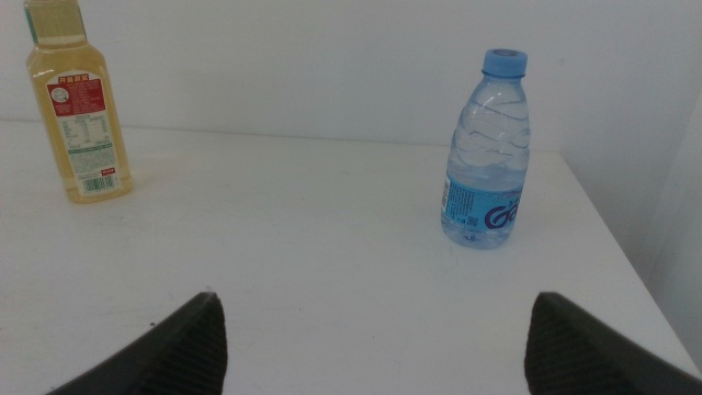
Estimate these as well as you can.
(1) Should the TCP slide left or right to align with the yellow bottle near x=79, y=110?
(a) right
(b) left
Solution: (b) left
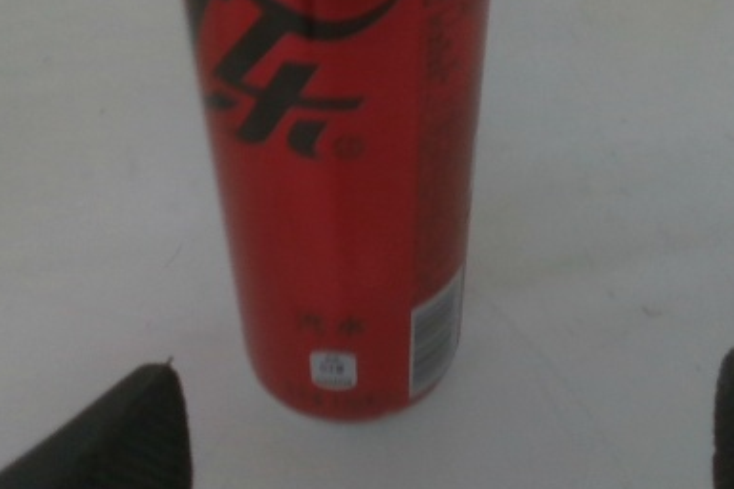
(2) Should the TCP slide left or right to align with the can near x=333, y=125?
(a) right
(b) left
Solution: (b) left
